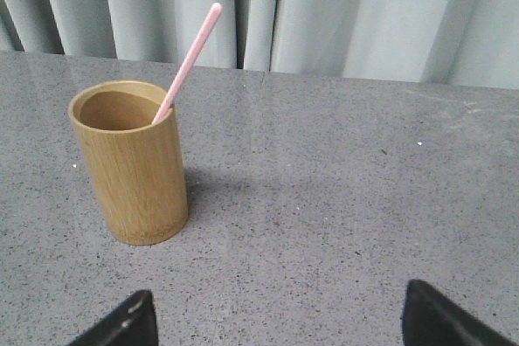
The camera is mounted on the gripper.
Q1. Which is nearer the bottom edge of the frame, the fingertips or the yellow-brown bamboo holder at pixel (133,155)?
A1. The fingertips.

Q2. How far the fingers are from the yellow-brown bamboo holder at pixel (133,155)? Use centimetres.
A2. 25.1 cm.

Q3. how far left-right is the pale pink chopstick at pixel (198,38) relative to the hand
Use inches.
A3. Left by 2.3 in.

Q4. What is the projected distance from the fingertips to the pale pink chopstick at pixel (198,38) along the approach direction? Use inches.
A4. 8.9 in.

